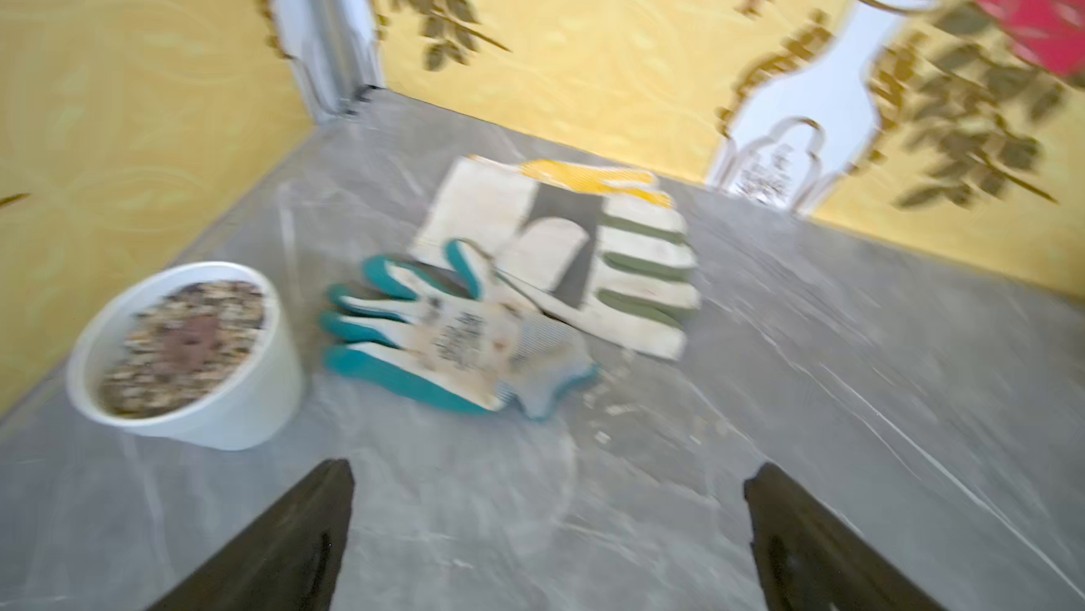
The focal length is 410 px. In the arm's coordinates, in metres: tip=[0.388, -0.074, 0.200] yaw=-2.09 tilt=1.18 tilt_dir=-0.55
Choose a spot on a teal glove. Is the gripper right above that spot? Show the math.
Teal glove: at (465, 353)
Where the gripper would land: (510, 571)
Error right in the picture ≈ -0.040 m
Error up in the picture ≈ 0.125 m
Picture right, in the arm's axes = (cos(yaw), sin(yaw)) = (cos(-2.09), sin(-2.09)) = (-0.496, -0.868)
Picture up, in the arm's axes = (-sin(yaw), cos(yaw)) = (0.868, -0.496)
Move = error right × picture right + error up × picture up = -0.040 × (-0.496, -0.868) + 0.125 × (0.868, -0.496) = (0.128, -0.027) m
Target = tip + move = (0.388, -0.074) + (0.128, -0.027) = (0.516, -0.101) m
Distance to move = √(0.128² + (-0.027)²) = 0.131 m
Lined up (within 0.02 m)? 0.131 ≥ 0.02, so no
